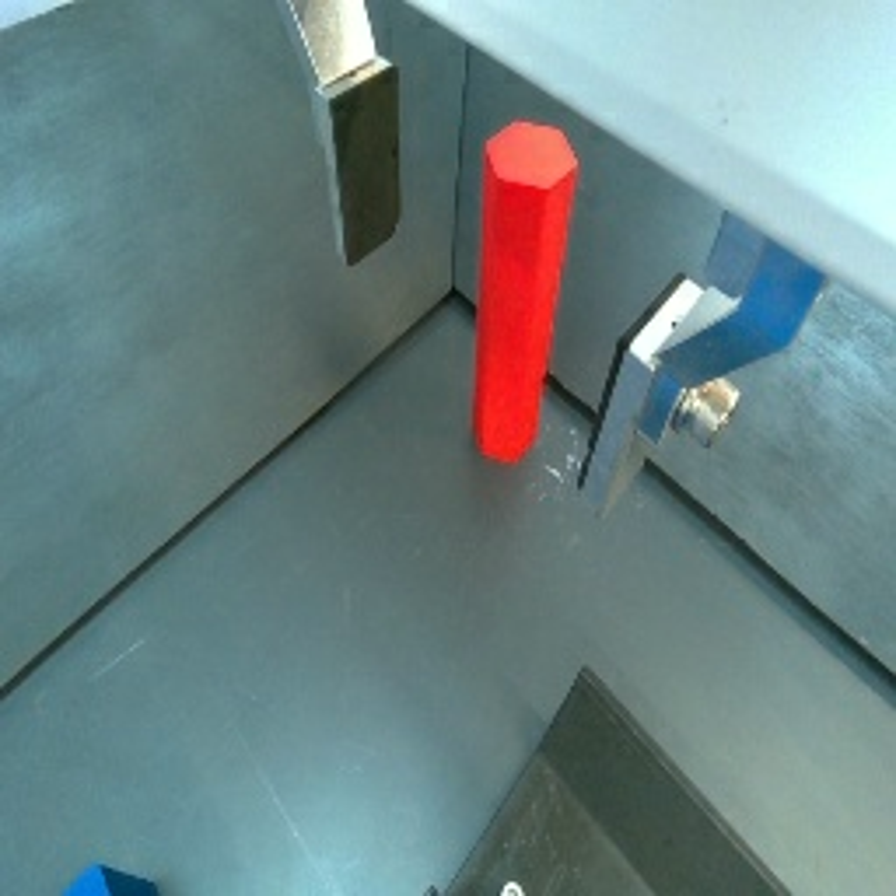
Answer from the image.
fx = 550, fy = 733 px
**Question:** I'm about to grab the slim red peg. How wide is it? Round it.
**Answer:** 0.04 m

